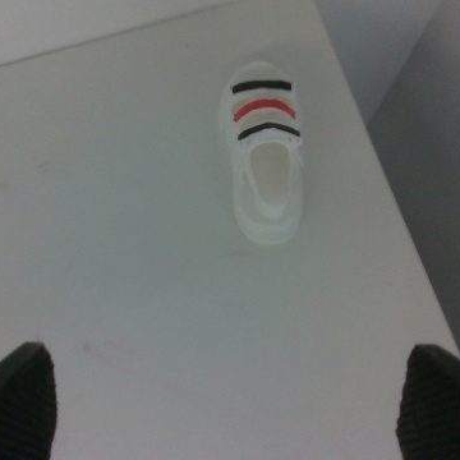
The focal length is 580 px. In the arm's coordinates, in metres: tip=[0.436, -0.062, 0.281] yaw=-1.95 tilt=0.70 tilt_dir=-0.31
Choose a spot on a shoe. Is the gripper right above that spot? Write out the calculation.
Shoe: at (267, 159)
Going straight down, the gripper lands at: (230, 424)
Offset right in the image ≈ 0.029 m
Offset up in the image ≈ 0.175 m
Image right, in the arm's axes = (cos(yaw), sin(yaw)) = (cos(-1.95), sin(-1.95)) = (-0.370, -0.929)
Image up, in the arm's axes = (-sin(yaw), cos(yaw)) = (0.929, -0.370)
Move = offset right × image right + offset up × image up = 0.029 × (-0.370, -0.929) + 0.175 × (0.929, -0.370) = (0.152, -0.092) m
Target = tip + move = (0.436, -0.062) + (0.152, -0.092) = (0.588, -0.154) m
Length of the move = √(0.152² + (-0.092)²) = 0.178 m
Lined up (within 0.02 m)? 0.178 ≥ 0.02, so no
